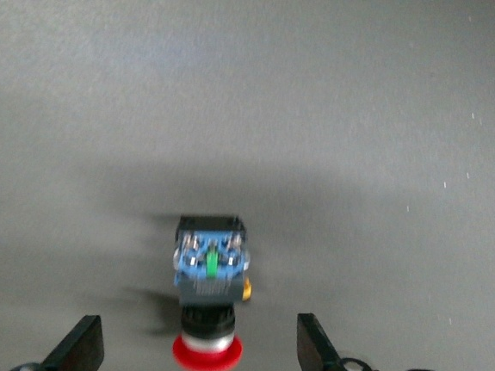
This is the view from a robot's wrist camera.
The red button at (208, 293) lies roughly 2.4 centimetres from the fingertips.
